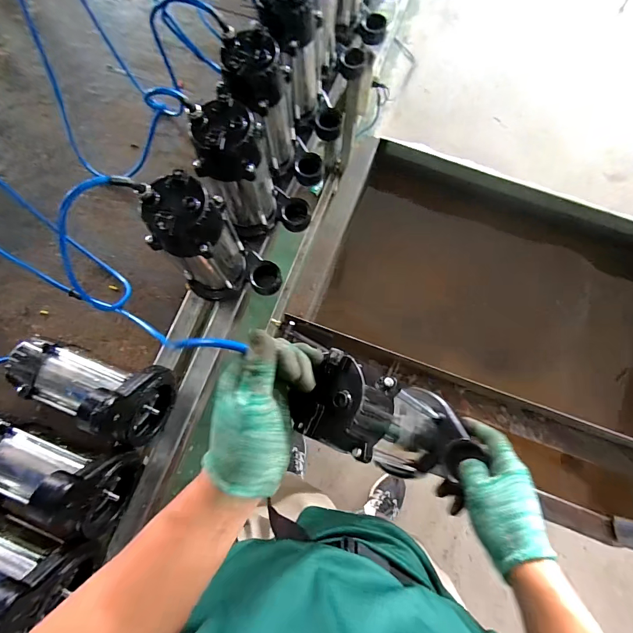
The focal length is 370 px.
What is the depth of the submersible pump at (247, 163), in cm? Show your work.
Endpoints: (216, 98), (297, 231)
Actual size ≈ 25.4 cm
Size in the image = sqrt((297 - 216)^2 + (231 - 98)^2) = 156 px
Distance from the camera = focal length * actual size / size in the image = 370 * 25.4 / 156 = 60.2 cm
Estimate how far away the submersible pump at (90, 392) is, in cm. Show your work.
Endpoints: (5, 374), (170, 411)
Actual size ≈ 25.2 cm
Size in the image = sqrt((170 - 5)^2 + (411 - 374)^2) = 169 px
Distance from the camera = focal length * actual size / size in the image = 370 * 25.2 / 169 = 55.2 cm
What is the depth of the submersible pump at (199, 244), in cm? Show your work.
Endpoints: (165, 175), (266, 295)
Actual size ≈ 24.1 cm
Size in the image = sqrt((266 - 165)^2 + (295 - 175)^2) = 157 px
Distance from the camera = focal length * actual size / size in the image = 370 * 24.1 / 157 = 56.8 cm
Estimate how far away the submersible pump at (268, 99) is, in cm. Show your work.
Endpoints: (224, 36), (293, 165)
Actual size ≈ 24.5 cm
Size in the image = sqrt((293 - 224)^2 + (165 - 36)^2) = 146 px
Distance from the camera = focal length * actual size / size in the image = 370 * 24.5 / 146 = 62.1 cm
